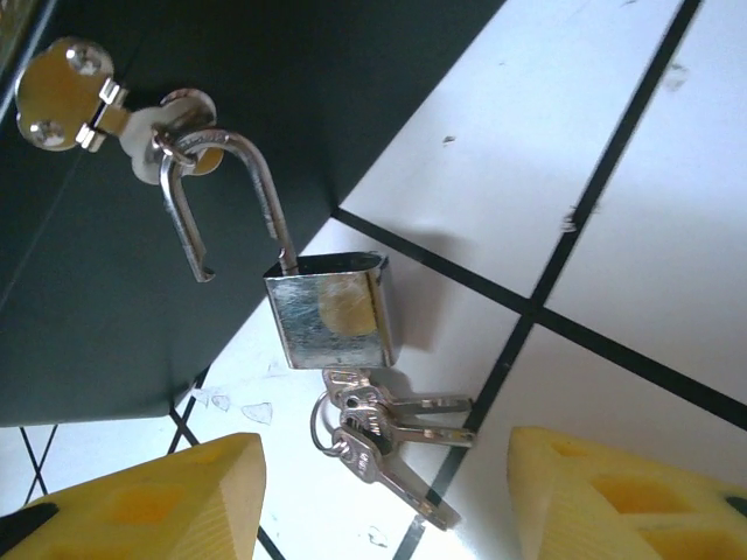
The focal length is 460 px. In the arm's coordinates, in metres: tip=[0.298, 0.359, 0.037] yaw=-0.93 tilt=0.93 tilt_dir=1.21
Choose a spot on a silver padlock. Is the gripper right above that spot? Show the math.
Silver padlock: pixel (329, 310)
Going straight down, the gripper lands at: (439, 448)
Gap right in the image ~ -0.014 m
Gap up in the image ~ 0.032 m
Image right, in the arm's axes = (cos(yaw), sin(yaw)) = (cos(-0.93), sin(-0.93)) = (0.598, -0.802)
Image up, in the arm's axes = (-sin(yaw), cos(yaw)) = (0.802, 0.598)
Move = gap right * image right + gap up * image up = -0.014 * (0.598, -0.802) + 0.032 * (0.802, 0.598) = (0.017, 0.030) m
Goal = tip + move = (0.298, 0.359) + (0.017, 0.030) = (0.315, 0.389) m
Distance to move = sqrt(0.017**2 + 0.030**2) = 0.034 m
Lined up (within 0.02 m)? 0.034 >= 0.02, so no
